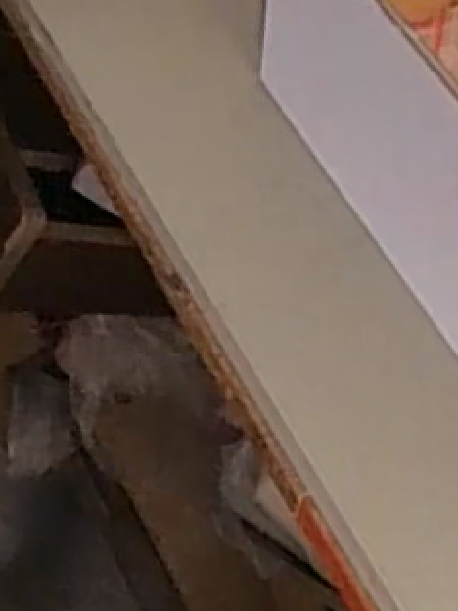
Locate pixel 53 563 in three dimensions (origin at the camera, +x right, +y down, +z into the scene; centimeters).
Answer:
(-17.7, 25.9, 113.3)

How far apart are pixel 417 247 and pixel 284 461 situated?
0.333ft

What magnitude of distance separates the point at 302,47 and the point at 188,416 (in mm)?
662

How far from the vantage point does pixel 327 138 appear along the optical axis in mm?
451

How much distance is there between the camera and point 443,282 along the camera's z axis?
1.420ft

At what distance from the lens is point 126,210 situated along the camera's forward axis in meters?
0.466

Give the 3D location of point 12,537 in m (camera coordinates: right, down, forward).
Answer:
(-0.222, 0.236, 1.146)

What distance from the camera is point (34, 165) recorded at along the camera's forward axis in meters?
0.877

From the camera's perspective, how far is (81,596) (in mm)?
1124

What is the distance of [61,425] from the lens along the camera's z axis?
1116 millimetres

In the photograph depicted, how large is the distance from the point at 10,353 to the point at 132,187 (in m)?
0.625

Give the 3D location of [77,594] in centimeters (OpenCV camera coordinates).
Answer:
(-15.2, 28.8, 112.7)

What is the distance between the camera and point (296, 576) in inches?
35.08

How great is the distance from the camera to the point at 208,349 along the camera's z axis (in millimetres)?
439

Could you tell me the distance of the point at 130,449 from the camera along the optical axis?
1.091 meters
